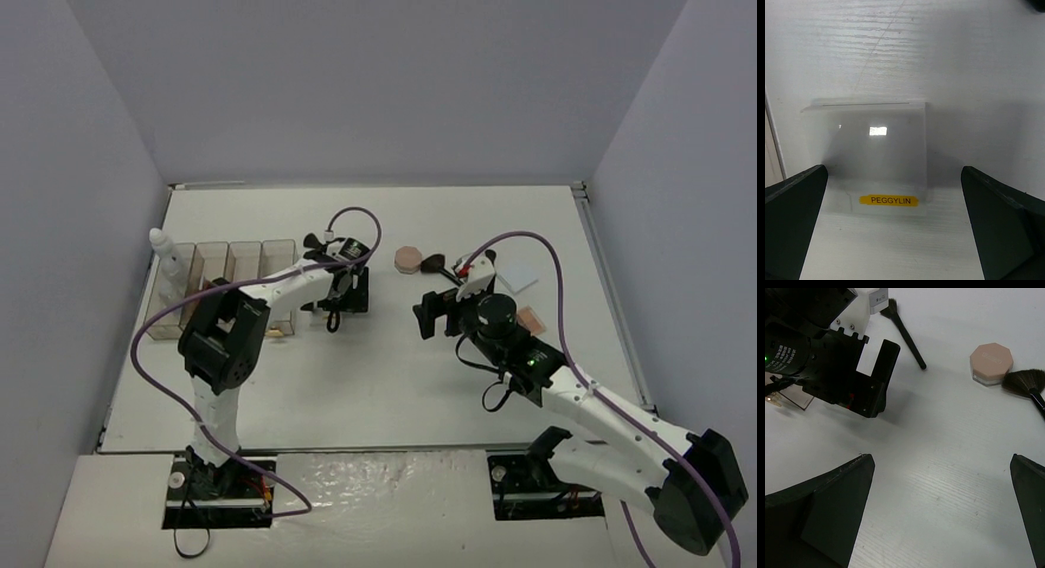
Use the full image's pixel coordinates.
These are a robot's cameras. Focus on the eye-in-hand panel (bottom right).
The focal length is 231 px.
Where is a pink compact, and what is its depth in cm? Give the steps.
Pixel: (991, 362)
Opposite edges: (970, 364), (1013, 364)
Size in the image = 1013 - 970 = 43 px
True size ~ 6.5 cm
Depth = focal length * true size / size in the image = 231 * 6.5 / 43 = 34.9 cm
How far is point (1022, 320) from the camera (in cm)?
41.6
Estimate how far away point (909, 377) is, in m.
0.394
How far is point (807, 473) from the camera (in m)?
0.343
